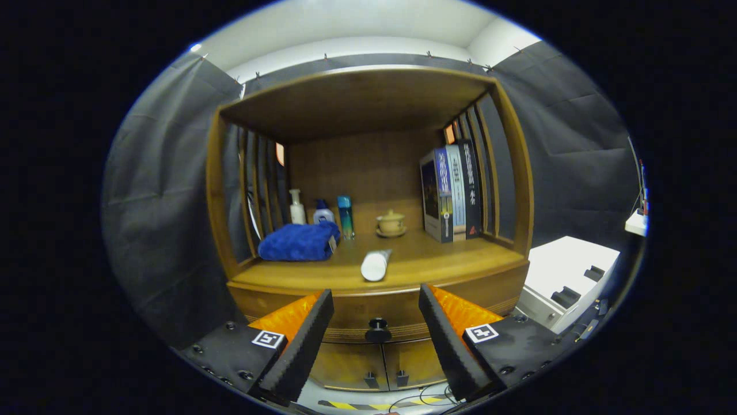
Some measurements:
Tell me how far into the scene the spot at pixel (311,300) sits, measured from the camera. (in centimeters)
12.6 centimeters
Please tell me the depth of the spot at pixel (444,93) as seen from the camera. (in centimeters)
37.5 centimeters
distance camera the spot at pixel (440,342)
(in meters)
0.078 meters
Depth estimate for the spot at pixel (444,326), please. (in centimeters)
8.3 centimeters
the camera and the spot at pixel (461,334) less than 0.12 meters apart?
Yep
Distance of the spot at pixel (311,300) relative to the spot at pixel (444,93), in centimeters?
56.6 centimeters
